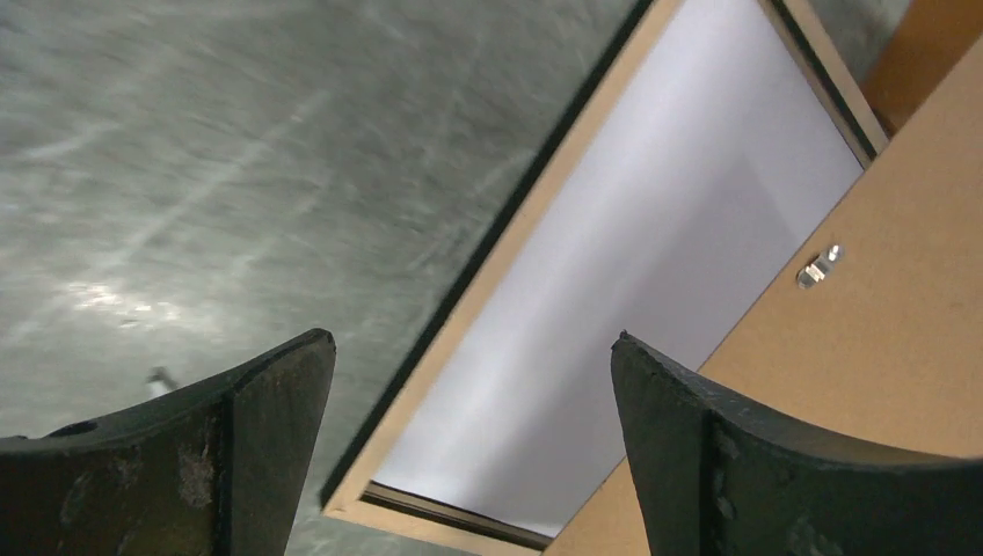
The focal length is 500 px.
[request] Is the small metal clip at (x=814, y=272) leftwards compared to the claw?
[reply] No
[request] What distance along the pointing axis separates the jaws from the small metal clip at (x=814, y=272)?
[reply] Approx. 0.055 meters
